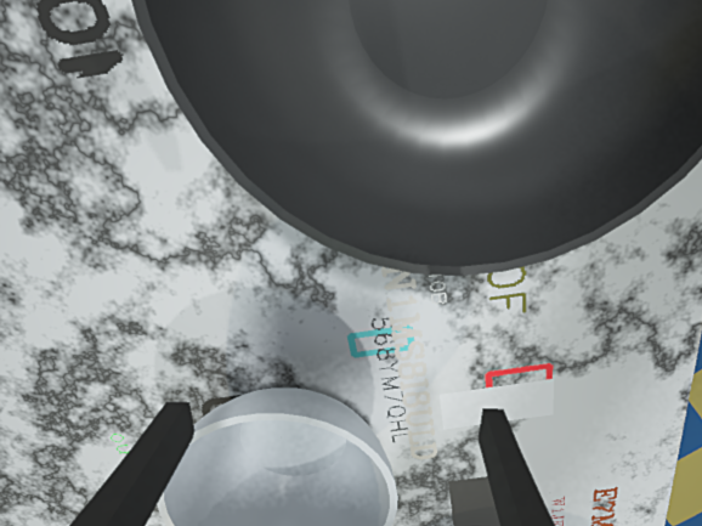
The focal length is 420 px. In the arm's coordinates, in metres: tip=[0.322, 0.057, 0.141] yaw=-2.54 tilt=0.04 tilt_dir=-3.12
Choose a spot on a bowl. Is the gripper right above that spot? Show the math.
Bowl: at (458, 100)
Where the gripper would land: (349, 297)
Gap right in the picture ≈ 0.037 m
Gap up in the picture ≈ 0.077 m
Picture right, in the arm's axes = (cos(yaw), sin(yaw)) = (cos(-2.54), sin(-2.54)) = (-0.824, -0.566)
Picture up, in the arm's axes = (-sin(yaw), cos(yaw)) = (0.566, -0.824)
Move = gap right × picture right + gap up × picture up = 0.037 × (-0.824, -0.566) + 0.077 × (0.566, -0.824) = (0.013, -0.084) m
New position = tip + move = (0.322, 0.057) + (0.013, -0.084) = (0.335, -0.027) m
Length of the move = √(0.013² + (-0.084)²) = 0.085 m
Lined up (within 0.02 m)? 0.085 ≥ 0.02, so no
